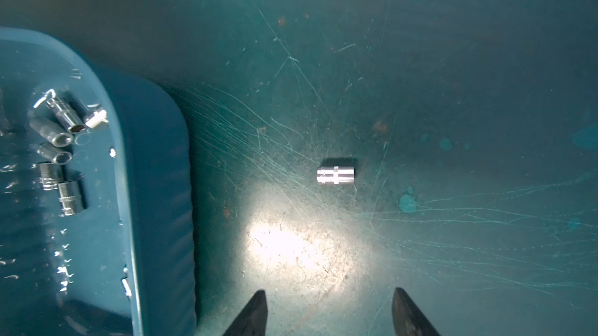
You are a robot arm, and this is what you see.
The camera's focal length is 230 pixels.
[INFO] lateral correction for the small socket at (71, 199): left
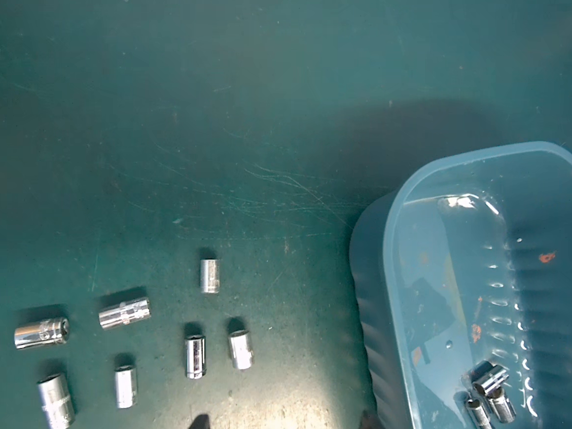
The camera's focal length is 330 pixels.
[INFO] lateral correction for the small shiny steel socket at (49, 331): left
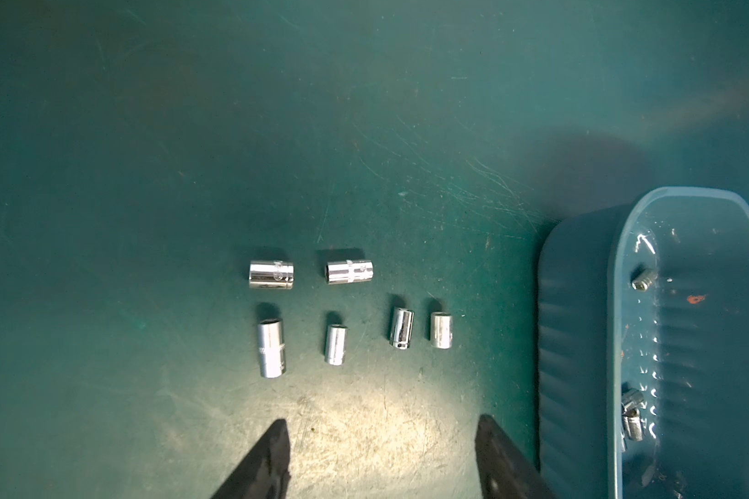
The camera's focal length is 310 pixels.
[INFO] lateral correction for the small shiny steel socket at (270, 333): left
